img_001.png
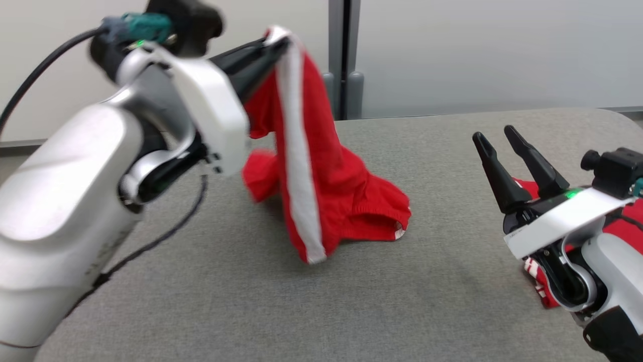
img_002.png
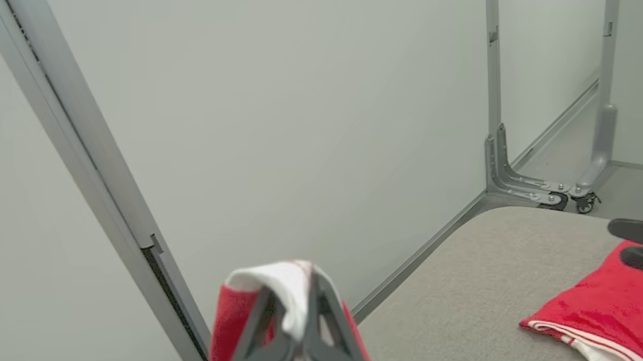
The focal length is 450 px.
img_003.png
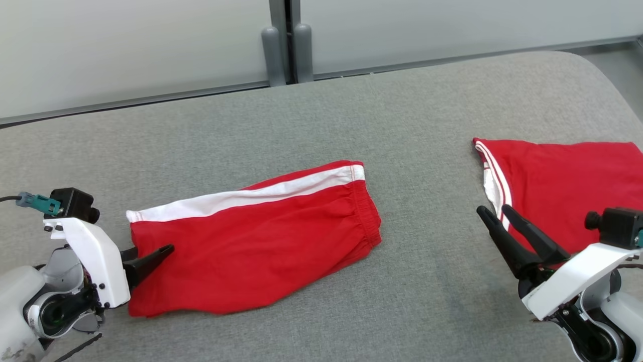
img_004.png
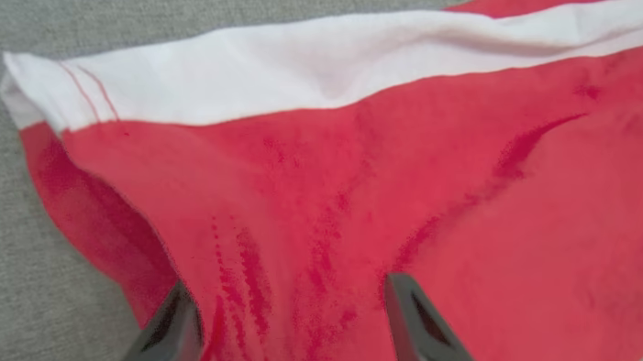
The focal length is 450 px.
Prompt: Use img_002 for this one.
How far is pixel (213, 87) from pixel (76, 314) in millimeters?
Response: The distance separating pixel (213, 87) and pixel (76, 314) is roughly 367 millimeters.

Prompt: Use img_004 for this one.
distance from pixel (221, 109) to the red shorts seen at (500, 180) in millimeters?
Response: As the crow flies, pixel (221, 109) to the red shorts seen at (500, 180) is 107 millimeters.

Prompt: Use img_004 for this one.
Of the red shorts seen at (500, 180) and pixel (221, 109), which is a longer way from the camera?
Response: Between the red shorts seen at (500, 180) and pixel (221, 109), the object deeper in the scene is the red shorts seen at (500, 180).

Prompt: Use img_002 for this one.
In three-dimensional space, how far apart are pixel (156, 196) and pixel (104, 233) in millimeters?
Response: Taking depth into account, pixel (156, 196) and pixel (104, 233) are 86 millimeters apart.

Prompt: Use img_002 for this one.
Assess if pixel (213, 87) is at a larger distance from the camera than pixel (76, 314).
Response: Yes.

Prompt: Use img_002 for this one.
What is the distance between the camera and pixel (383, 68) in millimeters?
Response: As far as I can tell, pixel (383, 68) is 930 millimeters from the camera.

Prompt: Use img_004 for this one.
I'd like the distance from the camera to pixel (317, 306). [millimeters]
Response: Seen from the camera, pixel (317, 306) lies at a depth of 136 millimeters.

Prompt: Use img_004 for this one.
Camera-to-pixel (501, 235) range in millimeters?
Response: The distance from the camera to pixel (501, 235) is 166 millimeters.

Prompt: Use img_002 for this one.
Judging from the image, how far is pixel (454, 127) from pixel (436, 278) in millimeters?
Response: Pixel (454, 127) and pixel (436, 278) sit about 580 millimeters from each other.

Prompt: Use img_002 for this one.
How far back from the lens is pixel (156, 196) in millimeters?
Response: The camera sees pixel (156, 196) at a depth of 631 millimeters.

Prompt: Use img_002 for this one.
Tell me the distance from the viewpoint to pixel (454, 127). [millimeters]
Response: Pixel (454, 127) is at a depth of 1156 millimeters.

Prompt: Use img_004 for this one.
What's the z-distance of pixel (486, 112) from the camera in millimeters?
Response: As far as I can tell, pixel (486, 112) is 177 millimeters from the camera.

